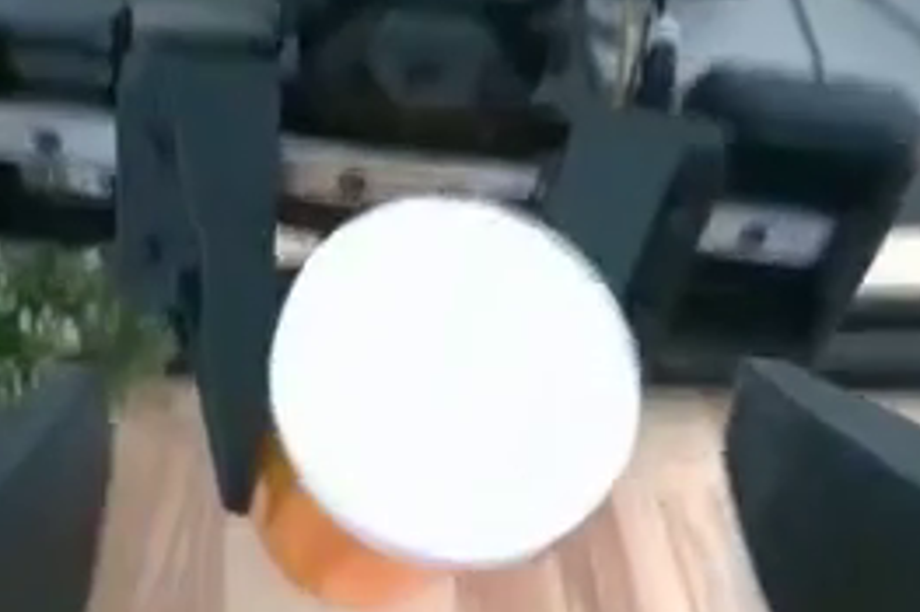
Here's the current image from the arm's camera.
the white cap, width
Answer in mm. About 45 mm.
